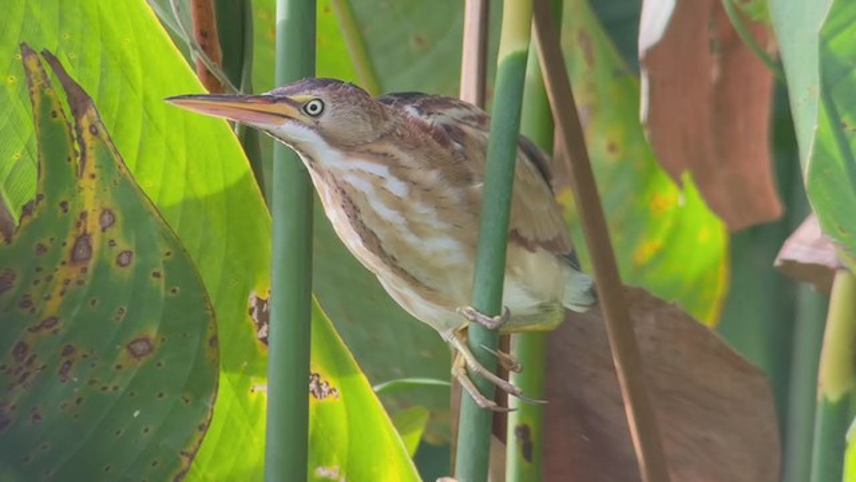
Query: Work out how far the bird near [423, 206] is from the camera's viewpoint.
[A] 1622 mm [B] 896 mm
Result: [B] 896 mm
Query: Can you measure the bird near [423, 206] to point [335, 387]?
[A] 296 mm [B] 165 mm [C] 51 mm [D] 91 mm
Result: [D] 91 mm
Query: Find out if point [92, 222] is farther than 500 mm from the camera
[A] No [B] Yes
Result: [B] Yes
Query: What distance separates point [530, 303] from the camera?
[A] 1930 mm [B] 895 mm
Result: [B] 895 mm
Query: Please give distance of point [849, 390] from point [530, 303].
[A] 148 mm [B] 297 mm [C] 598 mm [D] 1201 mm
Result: [A] 148 mm
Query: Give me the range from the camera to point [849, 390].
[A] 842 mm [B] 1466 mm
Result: [A] 842 mm
